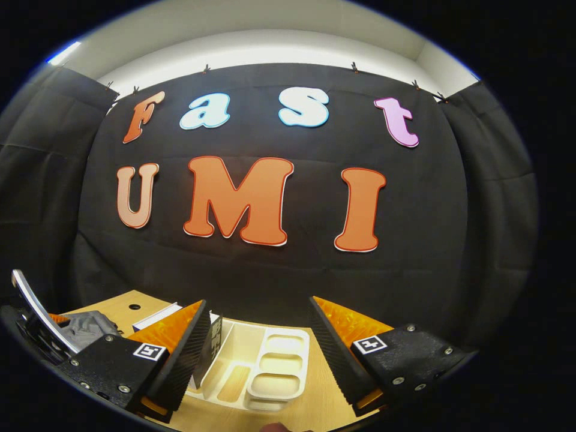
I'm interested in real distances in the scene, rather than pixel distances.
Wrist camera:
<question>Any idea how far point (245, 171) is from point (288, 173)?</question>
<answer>13.5 centimeters.</answer>
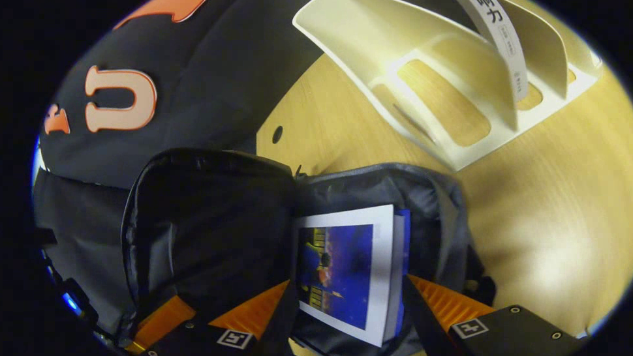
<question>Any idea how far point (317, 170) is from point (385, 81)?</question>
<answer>20.8 centimeters.</answer>
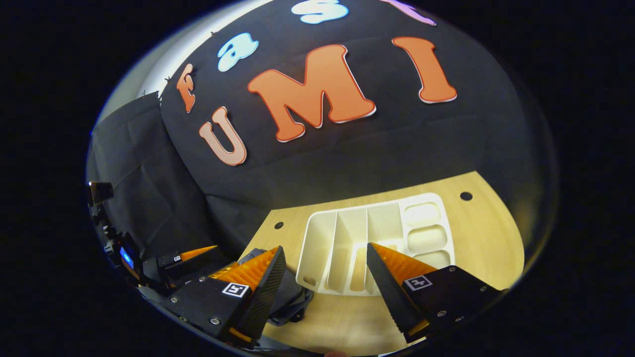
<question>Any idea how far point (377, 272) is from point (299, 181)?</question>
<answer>59.9 centimeters.</answer>
